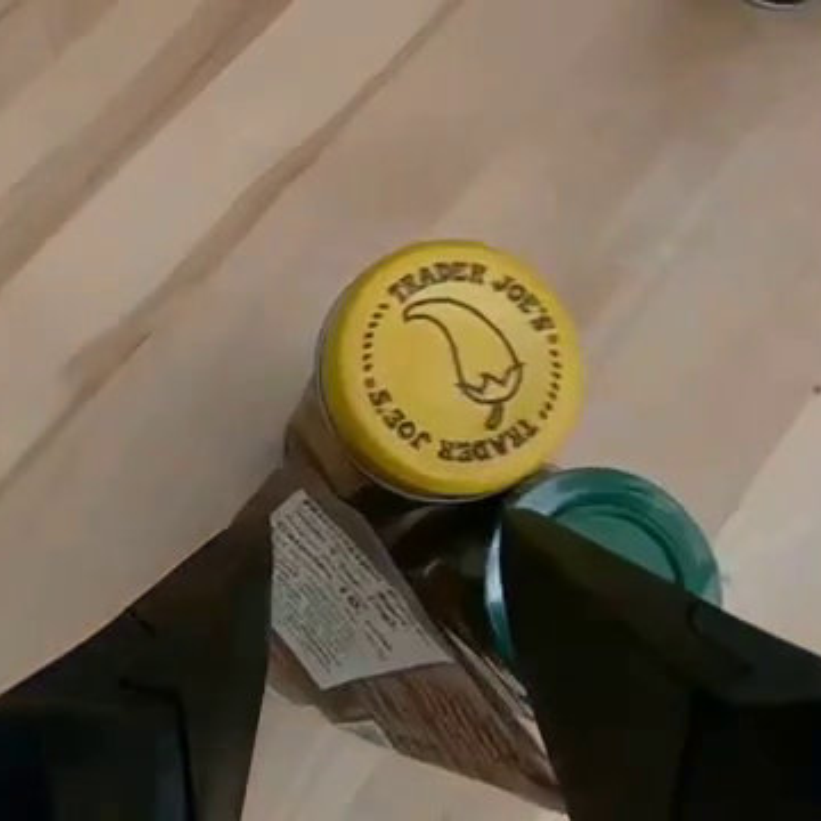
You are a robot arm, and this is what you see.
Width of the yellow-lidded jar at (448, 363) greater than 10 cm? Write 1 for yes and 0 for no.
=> 0
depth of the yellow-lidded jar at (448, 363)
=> Around 0.135 m.
